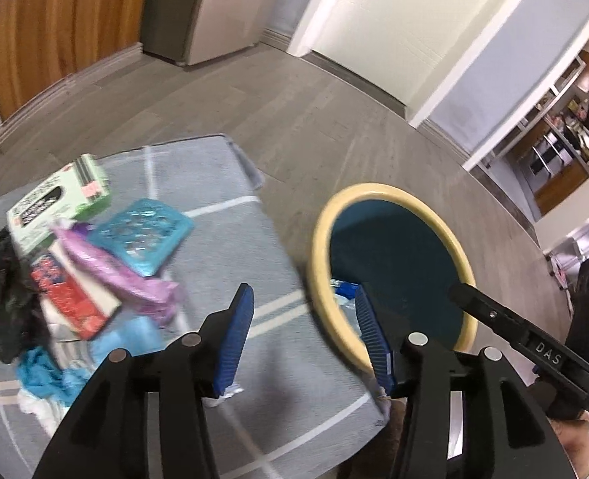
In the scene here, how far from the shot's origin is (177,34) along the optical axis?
2.075 ft

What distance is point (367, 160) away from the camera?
2.742ft

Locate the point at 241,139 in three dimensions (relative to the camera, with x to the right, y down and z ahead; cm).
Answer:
(-14.8, -27.2, 66.6)

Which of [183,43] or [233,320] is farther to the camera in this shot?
[183,43]

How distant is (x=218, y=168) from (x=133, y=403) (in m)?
0.273

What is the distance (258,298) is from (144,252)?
11.0cm

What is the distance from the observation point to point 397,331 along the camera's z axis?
80 mm

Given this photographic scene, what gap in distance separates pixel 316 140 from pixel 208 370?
2.646 ft

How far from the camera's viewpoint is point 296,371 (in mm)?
212

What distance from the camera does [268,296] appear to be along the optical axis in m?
0.239

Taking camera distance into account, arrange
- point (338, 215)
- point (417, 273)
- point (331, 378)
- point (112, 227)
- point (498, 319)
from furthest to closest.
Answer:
point (417, 273) → point (338, 215) → point (331, 378) → point (112, 227) → point (498, 319)

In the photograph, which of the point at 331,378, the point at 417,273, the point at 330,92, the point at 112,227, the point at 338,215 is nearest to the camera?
the point at 112,227

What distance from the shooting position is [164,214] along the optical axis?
0.753 feet

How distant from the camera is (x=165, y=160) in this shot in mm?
269

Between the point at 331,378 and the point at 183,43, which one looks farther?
the point at 183,43

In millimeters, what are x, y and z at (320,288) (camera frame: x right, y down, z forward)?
(23, 43, 225)

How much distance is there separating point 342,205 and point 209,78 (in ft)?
2.626

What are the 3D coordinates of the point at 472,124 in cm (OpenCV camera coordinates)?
(94.8, -60.7, 104.1)

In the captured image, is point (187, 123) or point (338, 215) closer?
point (338, 215)

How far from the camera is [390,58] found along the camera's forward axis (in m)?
1.154

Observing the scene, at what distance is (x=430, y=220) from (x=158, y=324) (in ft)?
1.203

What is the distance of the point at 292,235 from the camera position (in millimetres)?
577

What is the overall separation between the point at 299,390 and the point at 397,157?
3.145ft
